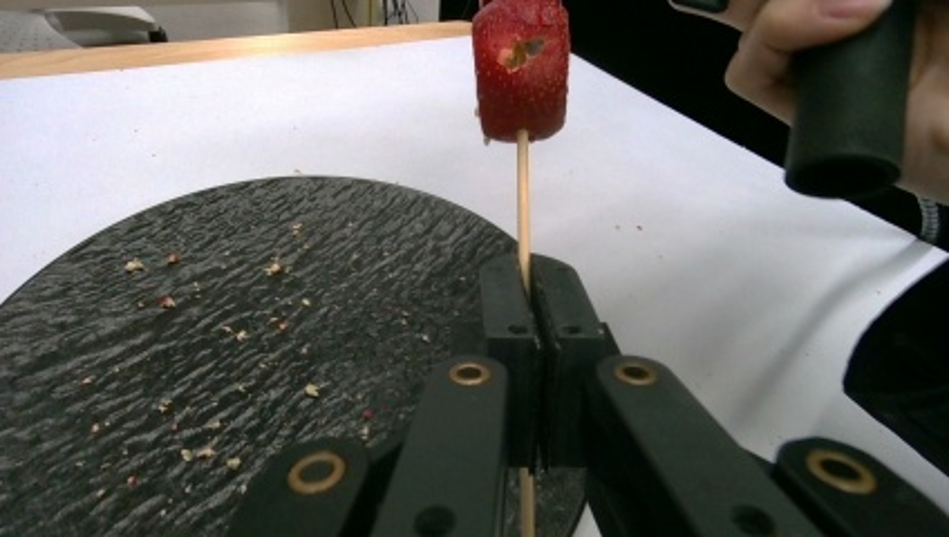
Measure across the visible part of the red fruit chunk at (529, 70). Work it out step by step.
Physical size ≈ 1.9 cm
Edges: (475, 70), (567, 70)
Size in the image = 567 - 475 = 92 px
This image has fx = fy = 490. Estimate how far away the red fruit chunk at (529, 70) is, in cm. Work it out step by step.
Depth = focal length · physical size / size in the image = 490 · 1.9 / 92 = 10.1 cm
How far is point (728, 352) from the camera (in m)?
0.24
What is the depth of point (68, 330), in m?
0.17
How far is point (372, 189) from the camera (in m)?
0.25
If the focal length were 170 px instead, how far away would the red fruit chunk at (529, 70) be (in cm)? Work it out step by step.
Depth = focal length · physical size / size in the image = 170 · 1.9 / 92 = 3.5 cm
